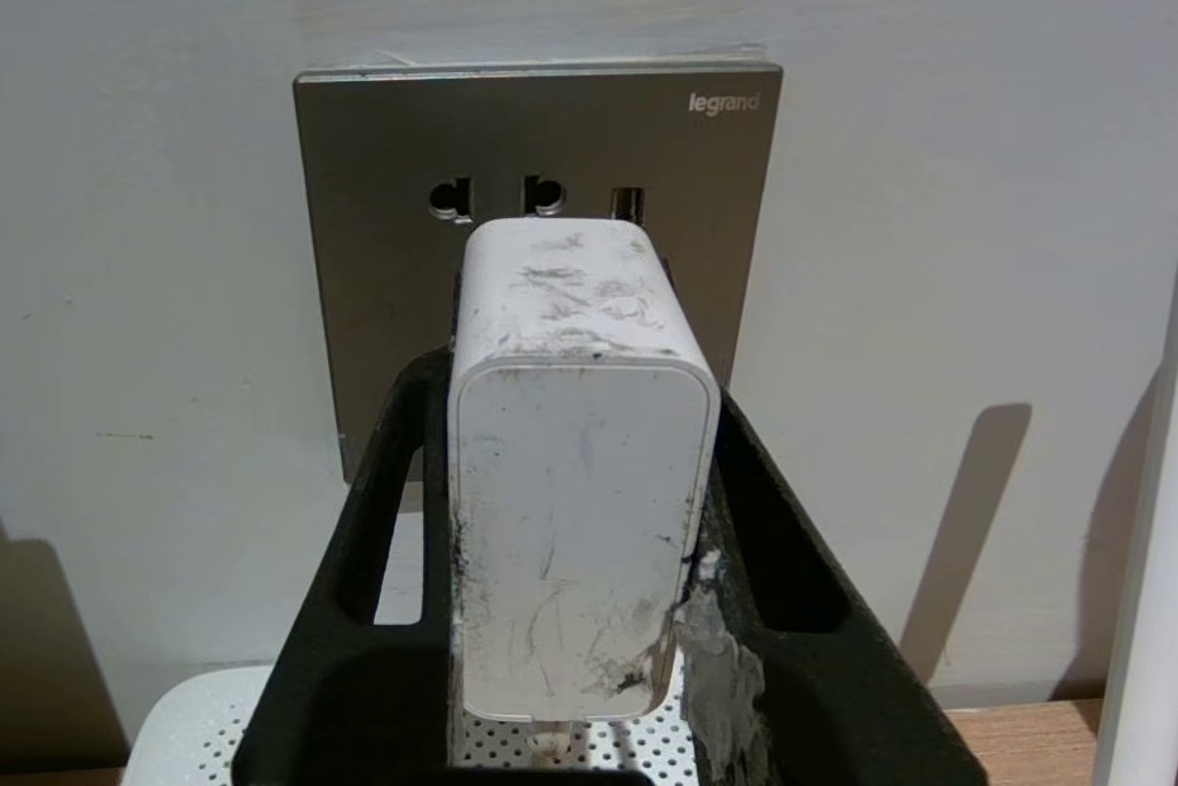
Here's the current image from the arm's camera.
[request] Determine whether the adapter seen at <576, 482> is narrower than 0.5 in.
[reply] no
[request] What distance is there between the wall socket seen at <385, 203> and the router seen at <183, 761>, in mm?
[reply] approximately 150 mm
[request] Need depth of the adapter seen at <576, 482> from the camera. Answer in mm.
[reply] approximately 95 mm
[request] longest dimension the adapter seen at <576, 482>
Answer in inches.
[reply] approximately 2.8 in
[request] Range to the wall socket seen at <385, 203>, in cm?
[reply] approximately 15.6 cm
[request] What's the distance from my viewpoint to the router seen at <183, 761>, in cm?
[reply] approximately 20.8 cm
